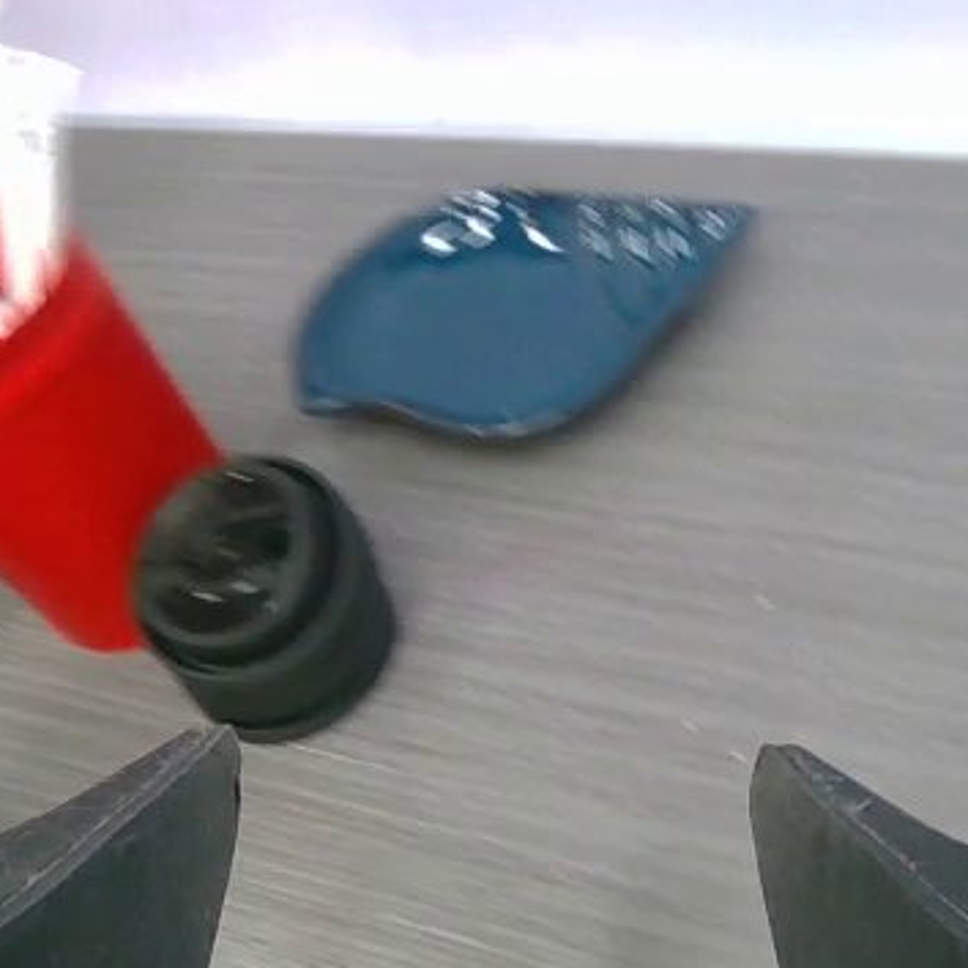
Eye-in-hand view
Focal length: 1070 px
How much lateral travel brings the tool tip in line with the cup at (47, 444)? (in inches)
=> left 6.2in
How deep is the blue dish at (496, 313) relative to the fingertips, in the gripper's pointing direction? (in inches)
=> 13.9in
How much further along its pointing direction must the tool tip go to reach the level of the cup at (47, 444)? (in inches)
=> 8.0in
